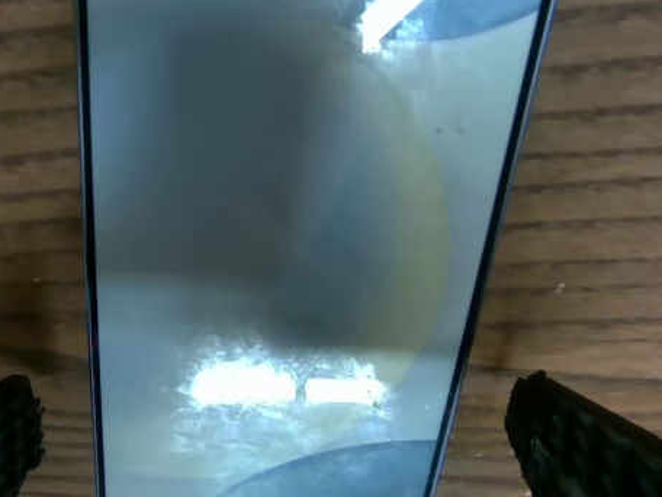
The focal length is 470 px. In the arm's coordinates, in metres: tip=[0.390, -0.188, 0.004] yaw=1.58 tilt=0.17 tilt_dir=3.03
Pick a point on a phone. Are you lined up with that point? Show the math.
Phone: at (307, 99)
Spot straight below the gripper: (259, 389)
Offset right in the picture ≈ 0.008 m
Offset up in the picture ≈ 0.059 m
Picture right, in the arm's axes = (cos(yaw), sin(yaw)) = (cos(1.58), sin(1.58)) = (-0.009, 1.000)
Picture up, in the arm's axes = (-sin(yaw), cos(yaw)) = (-1.000, -0.009)
Move = offset right · picture right + offset up · picture up = 0.008 · (-0.009, 1.000) + 0.059 · (-1.000, -0.009) = (-0.059, 0.007) m
Goal = tip + move = (0.390, -0.188) + (-0.059, 0.007) = (0.331, -0.181) m
Distance to move = √((-0.059)² + 0.007²) = 0.059 m
Lined up (within 0.02 m)? 0.059 ≥ 0.02, so no
